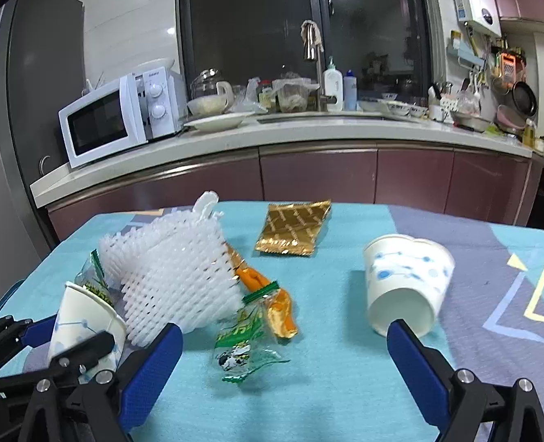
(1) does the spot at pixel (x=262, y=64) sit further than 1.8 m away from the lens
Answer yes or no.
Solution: no
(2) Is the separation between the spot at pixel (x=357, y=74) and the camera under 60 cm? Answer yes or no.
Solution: no
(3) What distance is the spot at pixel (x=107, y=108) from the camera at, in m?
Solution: about 0.632 m
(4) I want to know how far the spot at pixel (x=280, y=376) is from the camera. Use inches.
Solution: about 5.8 in
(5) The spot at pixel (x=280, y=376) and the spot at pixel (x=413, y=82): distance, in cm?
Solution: about 174.6 cm
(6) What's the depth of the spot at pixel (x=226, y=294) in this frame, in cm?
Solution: about 15.7 cm
